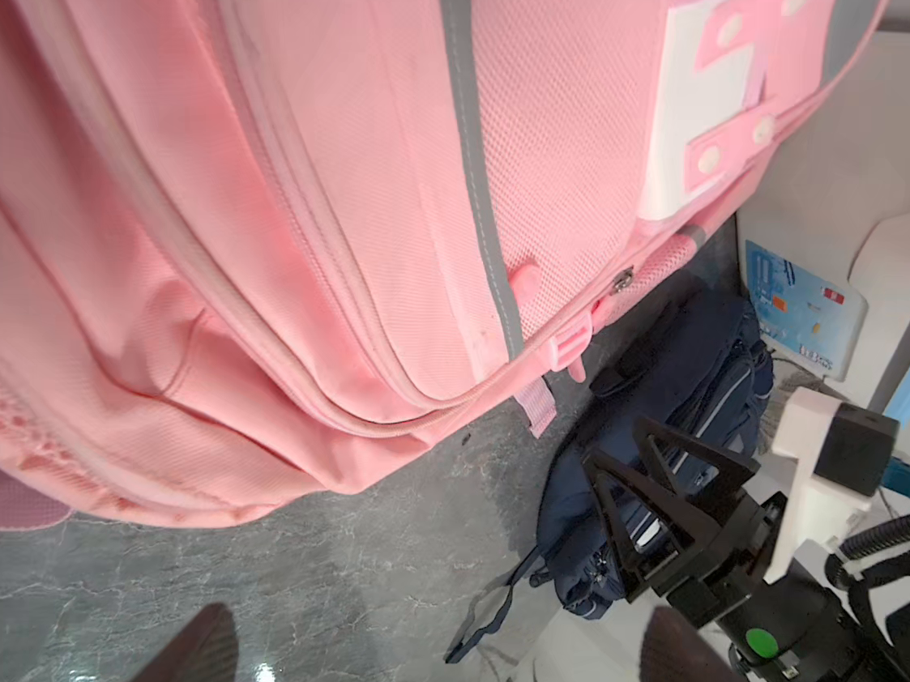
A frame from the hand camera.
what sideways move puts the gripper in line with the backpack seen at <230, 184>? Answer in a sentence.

Taken left-right from the claw, the backpack seen at <230, 184> is located 0.047 m to the left.

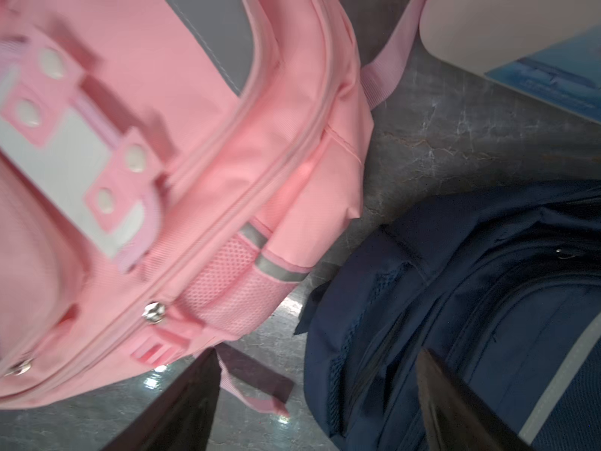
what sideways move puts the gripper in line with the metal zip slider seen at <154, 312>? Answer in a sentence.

Taken left-right from the claw, the metal zip slider seen at <154, 312> is located 0.096 m to the left.

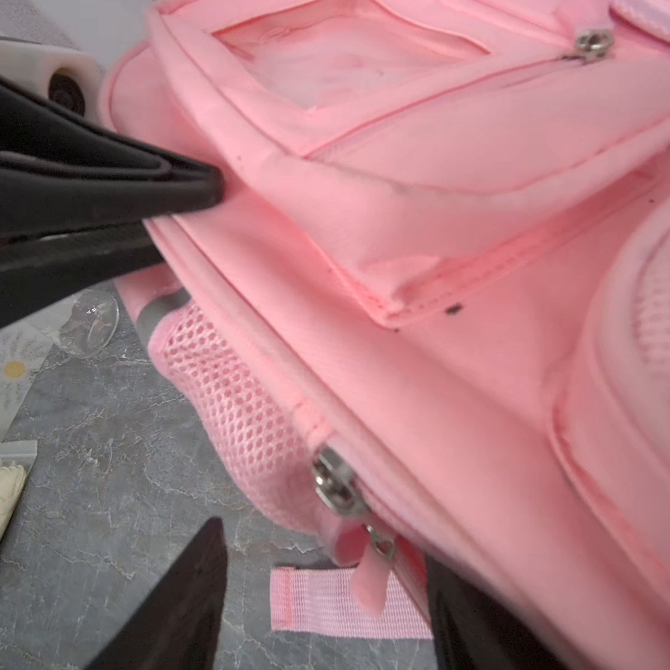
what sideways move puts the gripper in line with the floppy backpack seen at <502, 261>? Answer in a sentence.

Taken left-right from the claw, the floppy backpack seen at <502, 261> is located 0.044 m to the right.

